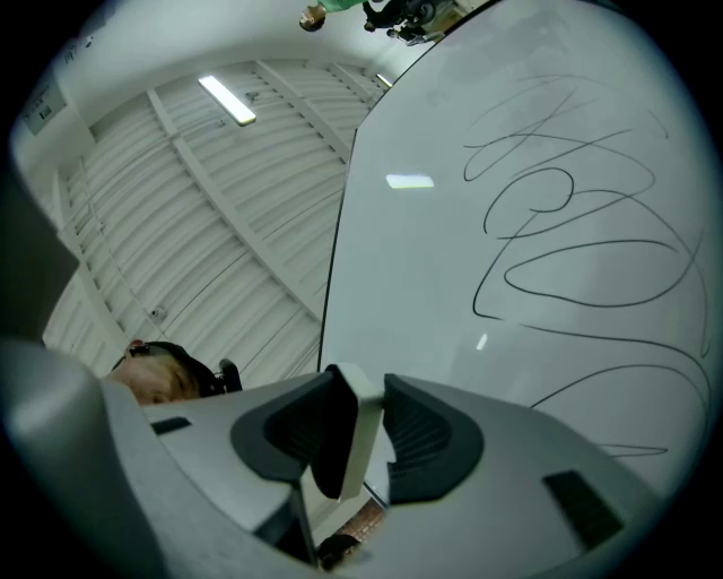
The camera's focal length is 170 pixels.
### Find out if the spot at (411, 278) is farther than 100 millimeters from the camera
yes

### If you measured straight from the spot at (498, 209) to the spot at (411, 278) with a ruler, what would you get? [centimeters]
around 13.8 centimeters

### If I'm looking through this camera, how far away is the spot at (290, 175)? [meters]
around 1.664 meters

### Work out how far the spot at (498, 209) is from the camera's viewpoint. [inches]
around 5.5 inches

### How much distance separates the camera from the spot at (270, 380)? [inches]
around 55.8 inches

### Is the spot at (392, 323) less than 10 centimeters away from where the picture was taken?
no

